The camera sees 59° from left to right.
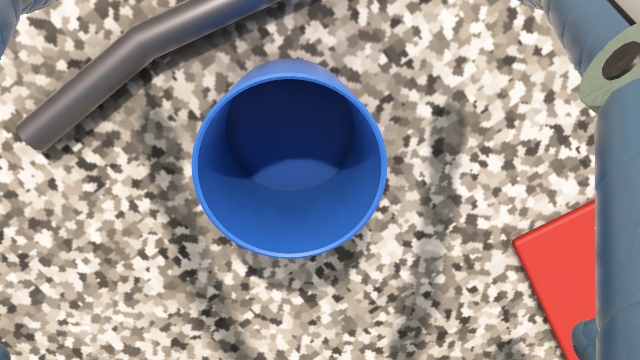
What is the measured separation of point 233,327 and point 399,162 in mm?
107

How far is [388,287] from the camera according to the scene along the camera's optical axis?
259mm

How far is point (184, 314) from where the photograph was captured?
258 millimetres

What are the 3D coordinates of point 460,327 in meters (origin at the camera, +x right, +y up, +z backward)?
(0.066, -0.069, -0.268)

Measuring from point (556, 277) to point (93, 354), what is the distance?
0.700 ft

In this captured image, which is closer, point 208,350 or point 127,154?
point 127,154

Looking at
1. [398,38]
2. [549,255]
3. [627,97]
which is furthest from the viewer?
[549,255]

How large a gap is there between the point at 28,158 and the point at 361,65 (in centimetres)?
13.9

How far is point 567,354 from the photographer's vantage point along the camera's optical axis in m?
0.270

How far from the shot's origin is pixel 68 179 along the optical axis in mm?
235

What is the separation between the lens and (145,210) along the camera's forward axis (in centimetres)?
24.1

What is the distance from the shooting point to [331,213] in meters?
0.203

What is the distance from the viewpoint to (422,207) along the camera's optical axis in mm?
247

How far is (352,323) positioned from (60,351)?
0.134 metres

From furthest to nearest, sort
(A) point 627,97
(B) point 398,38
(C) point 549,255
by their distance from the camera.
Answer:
(C) point 549,255
(B) point 398,38
(A) point 627,97

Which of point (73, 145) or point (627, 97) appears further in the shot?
point (73, 145)

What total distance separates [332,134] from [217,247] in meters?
0.072

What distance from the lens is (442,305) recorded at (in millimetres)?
263

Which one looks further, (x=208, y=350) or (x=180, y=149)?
(x=208, y=350)

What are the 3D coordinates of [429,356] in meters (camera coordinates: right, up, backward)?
(0.052, -0.084, -0.272)

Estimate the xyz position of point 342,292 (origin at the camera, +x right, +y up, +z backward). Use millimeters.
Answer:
(10, -51, -258)

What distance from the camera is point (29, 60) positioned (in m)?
0.219

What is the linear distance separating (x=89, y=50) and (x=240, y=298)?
0.399ft
